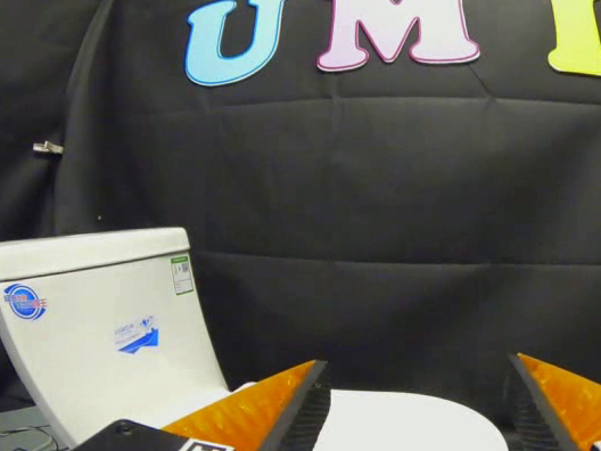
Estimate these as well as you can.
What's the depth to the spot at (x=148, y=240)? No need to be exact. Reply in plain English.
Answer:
Estimated at 537 mm.
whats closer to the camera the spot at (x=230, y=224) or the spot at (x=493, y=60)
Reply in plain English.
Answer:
I'd say the spot at (x=493, y=60).
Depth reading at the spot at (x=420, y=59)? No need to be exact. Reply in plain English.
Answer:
693 mm.
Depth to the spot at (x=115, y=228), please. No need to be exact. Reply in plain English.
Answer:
I'd estimate 1021 mm.
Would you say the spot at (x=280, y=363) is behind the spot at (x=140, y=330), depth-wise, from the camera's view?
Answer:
yes
